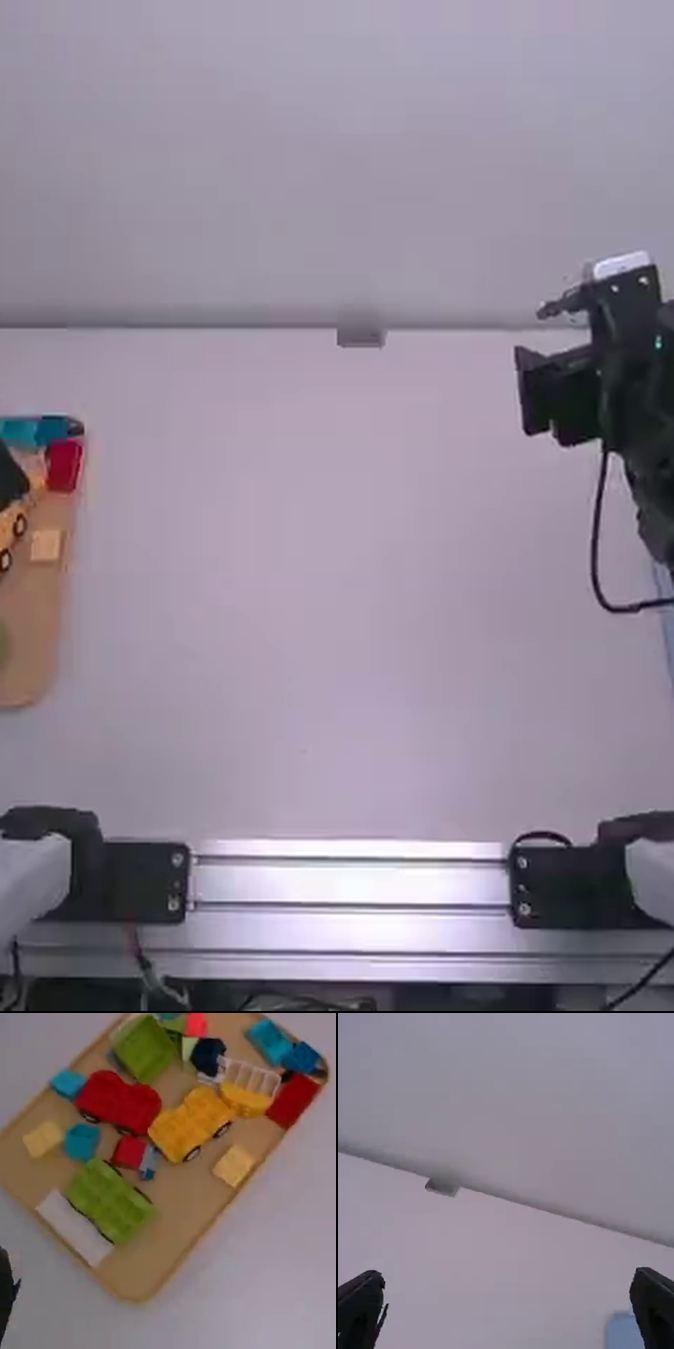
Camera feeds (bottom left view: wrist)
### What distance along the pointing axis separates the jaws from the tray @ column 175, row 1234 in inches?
10.4in

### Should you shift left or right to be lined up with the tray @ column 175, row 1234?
left

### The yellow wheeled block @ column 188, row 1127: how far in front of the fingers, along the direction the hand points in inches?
13.0in

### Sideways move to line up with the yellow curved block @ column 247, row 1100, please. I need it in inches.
2.6in right

